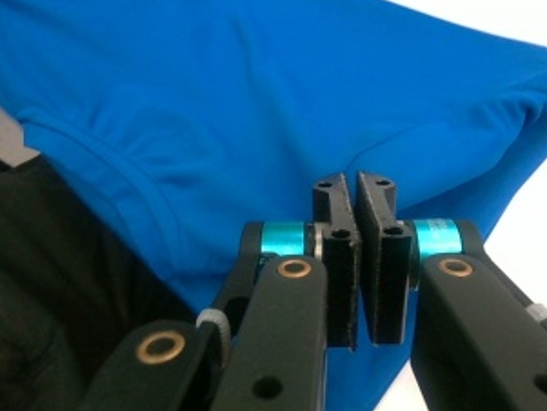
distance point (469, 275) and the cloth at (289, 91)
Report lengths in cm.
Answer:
15.8 centimetres
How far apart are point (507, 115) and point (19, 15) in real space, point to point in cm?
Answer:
28.4 centimetres
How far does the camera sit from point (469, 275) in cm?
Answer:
6.8 centimetres
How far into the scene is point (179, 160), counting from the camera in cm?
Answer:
19.8 centimetres
